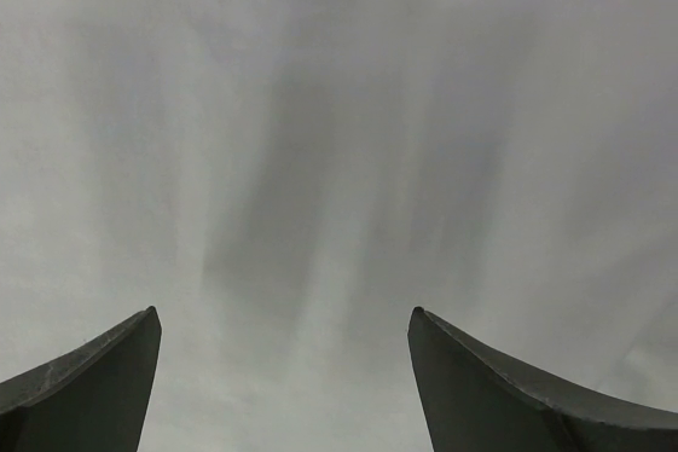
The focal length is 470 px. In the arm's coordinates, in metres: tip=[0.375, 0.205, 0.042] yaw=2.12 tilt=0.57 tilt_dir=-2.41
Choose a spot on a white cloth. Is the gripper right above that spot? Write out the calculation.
White cloth: at (284, 158)
Where the gripper would land: (293, 291)
Gap right in the image ≈ -0.002 m
Gap up in the image ≈ 0.050 m
Image right, in the arm's axes = (cos(yaw), sin(yaw)) = (cos(2.12), sin(2.12)) = (-0.522, 0.853)
Image up, in the arm's axes = (-sin(yaw), cos(yaw)) = (-0.853, -0.522)
Move = gap right * image right + gap up * image up = -0.002 * (-0.522, 0.853) + 0.050 * (-0.853, -0.522) = (-0.042, -0.028) m
Goal = tip + move = (0.375, 0.205) + (-0.042, -0.028) = (0.333, 0.177) m
Distance to move = sqrt((-0.042)^2 + (-0.028)^2) = 0.050 m
Lined up (within 0.02 m)? 0.050 >= 0.02, so no
